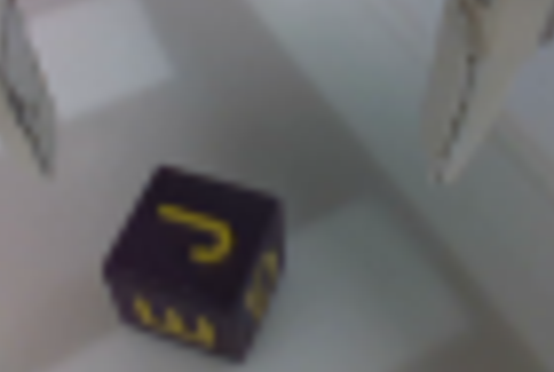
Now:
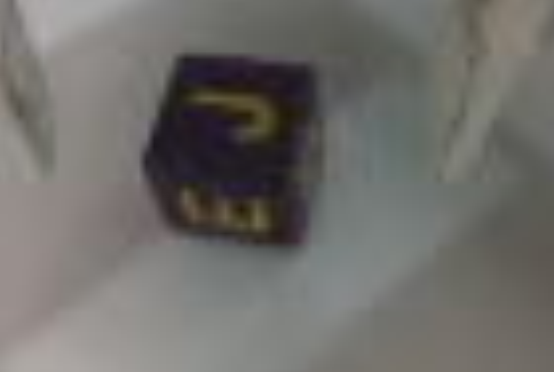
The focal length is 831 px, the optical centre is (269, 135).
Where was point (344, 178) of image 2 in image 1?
[297, 297]
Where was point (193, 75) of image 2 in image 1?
[165, 190]
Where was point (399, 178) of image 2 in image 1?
[349, 306]
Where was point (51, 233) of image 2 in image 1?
[13, 311]
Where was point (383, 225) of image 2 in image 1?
[326, 351]
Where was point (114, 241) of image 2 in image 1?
[70, 328]
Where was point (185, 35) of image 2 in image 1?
[174, 131]
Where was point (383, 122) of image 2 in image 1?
[344, 247]
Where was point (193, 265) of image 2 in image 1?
[140, 364]
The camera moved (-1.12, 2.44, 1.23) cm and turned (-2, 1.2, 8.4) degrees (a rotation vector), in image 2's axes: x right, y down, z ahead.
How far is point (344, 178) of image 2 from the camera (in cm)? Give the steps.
In image 1: (297, 297)
Lens distortion: small
With the camera's turn undone = (297, 297) rotated by (2, -1.2, -8.4) degrees = (301, 263)
Disparity in y = 263 − 178 = 85 px
Pixels from centre = 263 − 135 = 128 px
Depth = (focal length × move down − pixels from centre × move ahead) ÷ disparity = (831 × 2.44 − 128 × 1.23) ÷ 85 = (2027.64 − 157.44) ÷ 85 = 1870.2 ÷ 85 = 22.0 cm
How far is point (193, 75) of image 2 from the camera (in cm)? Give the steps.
In image 1: (165, 190)
Lens distortion: small
With the camera's turn undone = (165, 190) rotated by (2, -1.2, -8.4) degrees = (155, 177)
Disparity in y = 177 − 75 = 102 px
Pixels from centre = 177 − 135 = 42 px
Depth = (focal length × move down − pixels from centre × move ahead) ÷ disparity = (831 × 2.44 − 42 × 1.23) ÷ 102 = (2027.64 − 51.66) ÷ 102 = 1975.98 ÷ 102 = 19.4 cm
